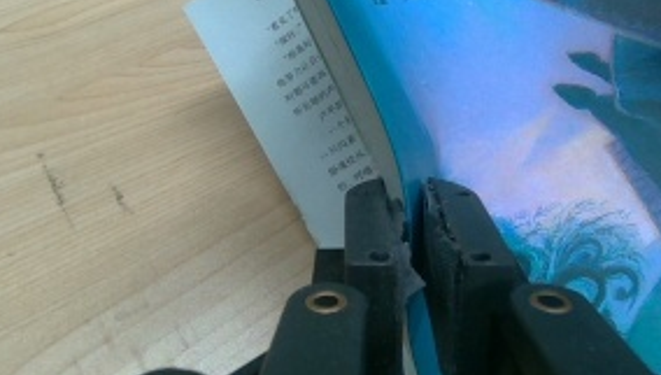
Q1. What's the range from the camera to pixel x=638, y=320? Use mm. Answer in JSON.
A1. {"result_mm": 128}

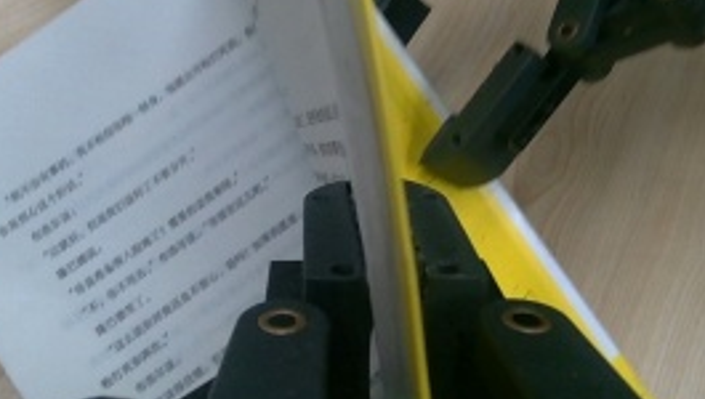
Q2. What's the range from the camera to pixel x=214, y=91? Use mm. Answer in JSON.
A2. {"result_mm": 144}

